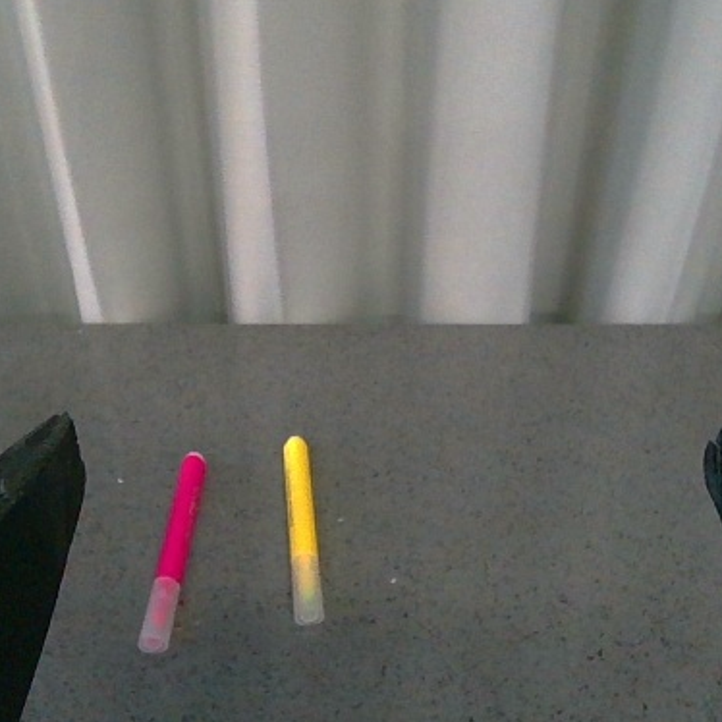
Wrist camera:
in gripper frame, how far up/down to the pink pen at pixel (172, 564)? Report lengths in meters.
down 0.285 meters
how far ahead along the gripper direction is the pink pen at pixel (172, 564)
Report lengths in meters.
0.210 meters
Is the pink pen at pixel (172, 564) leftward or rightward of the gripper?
left
